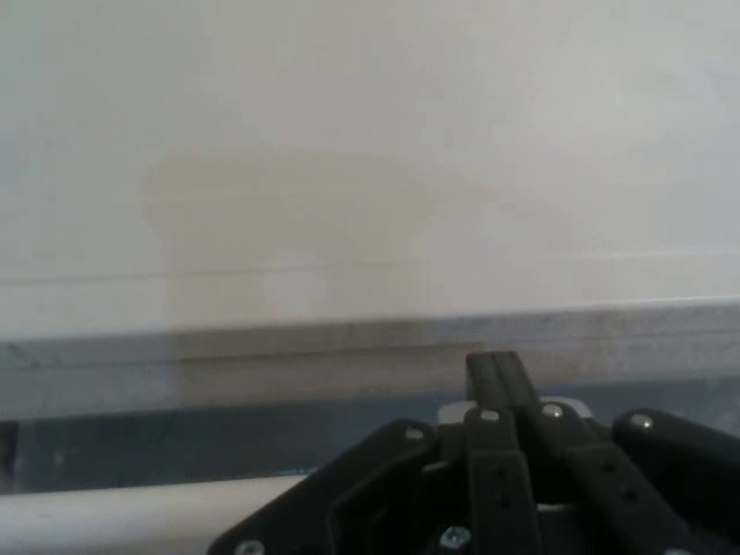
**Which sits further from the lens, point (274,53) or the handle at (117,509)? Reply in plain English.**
Comparing how far the handle at (117,509) and point (274,53) are from the camera, the farther is point (274,53).

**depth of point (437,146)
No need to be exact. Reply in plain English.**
Looking through the camera, point (437,146) is about 25 centimeters away.

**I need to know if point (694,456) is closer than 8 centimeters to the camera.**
no

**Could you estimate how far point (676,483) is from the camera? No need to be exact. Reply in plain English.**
Point (676,483) is at a depth of 13 centimeters.

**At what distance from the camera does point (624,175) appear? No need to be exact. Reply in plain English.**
Seen from the camera, point (624,175) lies at a depth of 25 centimeters.

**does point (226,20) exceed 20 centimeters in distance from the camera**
yes

